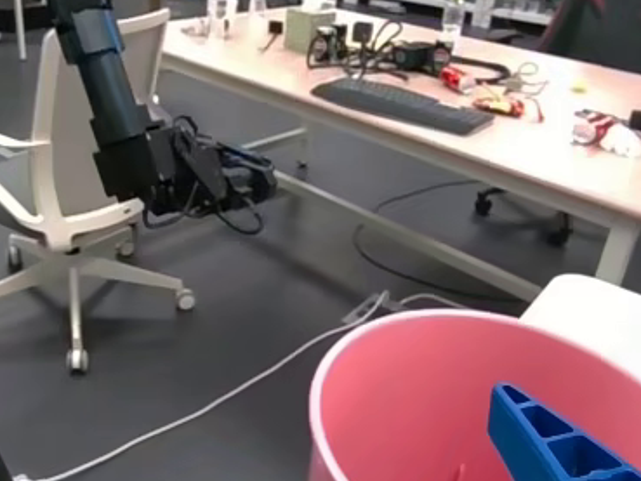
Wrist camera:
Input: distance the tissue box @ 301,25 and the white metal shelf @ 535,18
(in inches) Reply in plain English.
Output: Measured point to point, the tissue box @ 301,25 and the white metal shelf @ 535,18 are 195.3 inches apart.
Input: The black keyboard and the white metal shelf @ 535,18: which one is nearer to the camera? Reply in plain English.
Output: Measured from the camera, the closer of the black keyboard and the white metal shelf @ 535,18 is the black keyboard.
